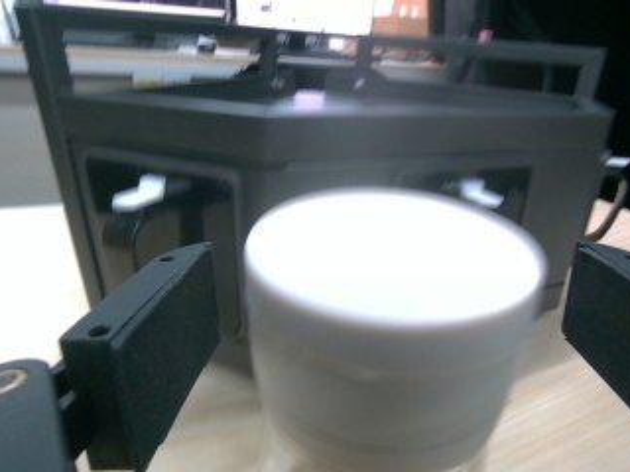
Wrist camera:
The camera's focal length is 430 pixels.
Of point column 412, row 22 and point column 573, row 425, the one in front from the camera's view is point column 573, row 425.
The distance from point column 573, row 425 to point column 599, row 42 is five feet.
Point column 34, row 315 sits one foot from the camera.
